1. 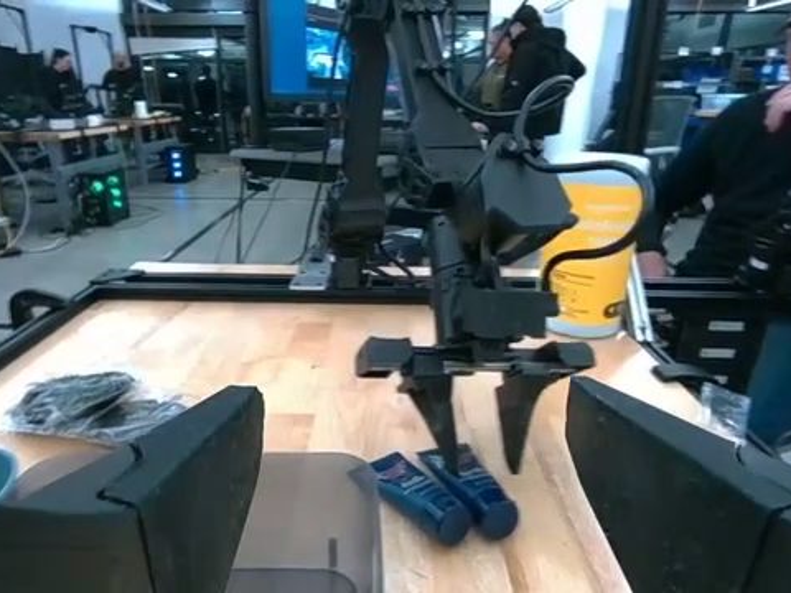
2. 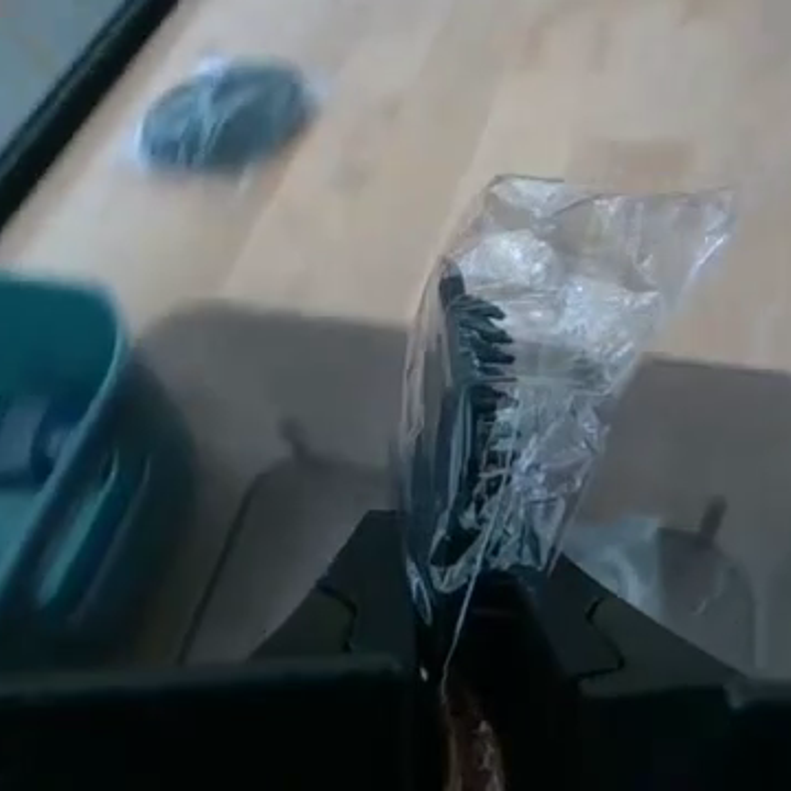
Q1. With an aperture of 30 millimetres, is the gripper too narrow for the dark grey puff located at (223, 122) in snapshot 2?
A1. Yes.

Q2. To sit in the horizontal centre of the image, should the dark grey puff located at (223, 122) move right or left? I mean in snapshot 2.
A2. Right.

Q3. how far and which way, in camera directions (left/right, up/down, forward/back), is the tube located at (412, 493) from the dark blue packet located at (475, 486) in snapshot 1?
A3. Left by 44 millimetres / down by 2 millimetres / back by 6 millimetres.

